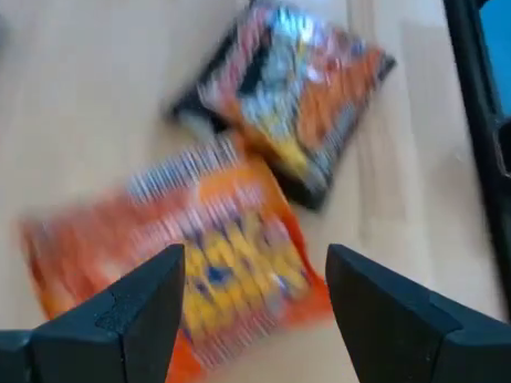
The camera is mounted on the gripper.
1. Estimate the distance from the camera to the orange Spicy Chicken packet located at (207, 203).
17.9 cm
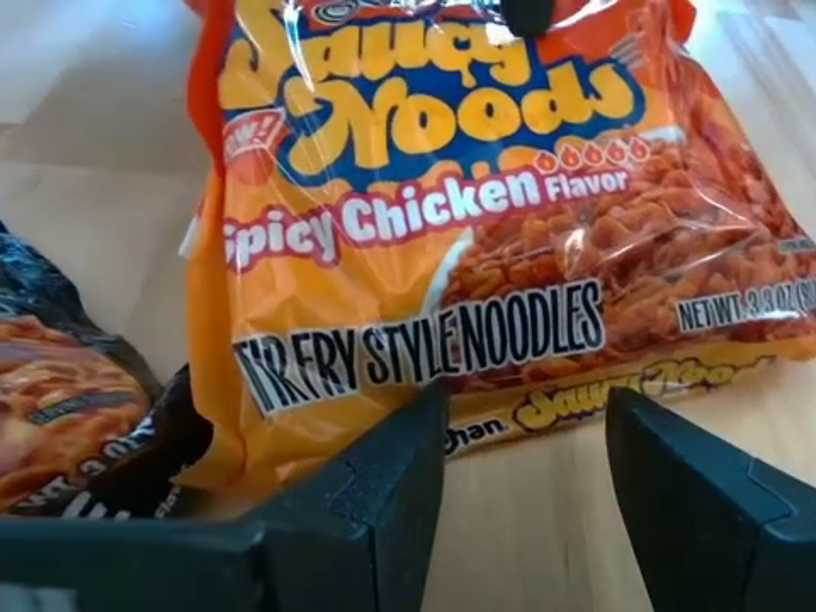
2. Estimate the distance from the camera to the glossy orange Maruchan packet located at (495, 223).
10.0 cm
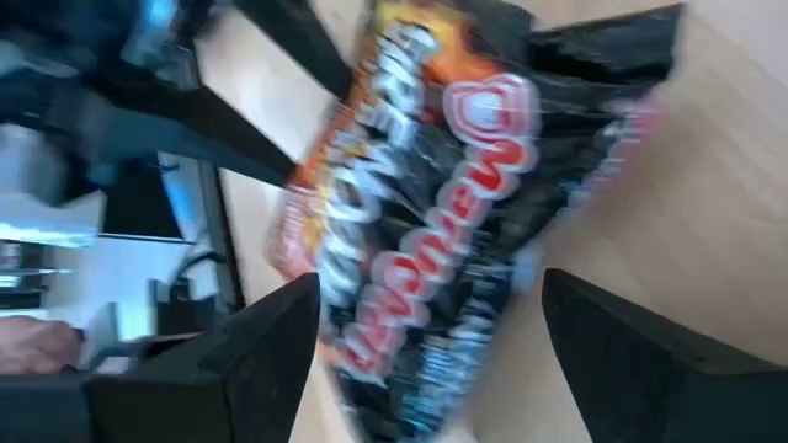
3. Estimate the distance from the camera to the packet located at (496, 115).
9.5 cm
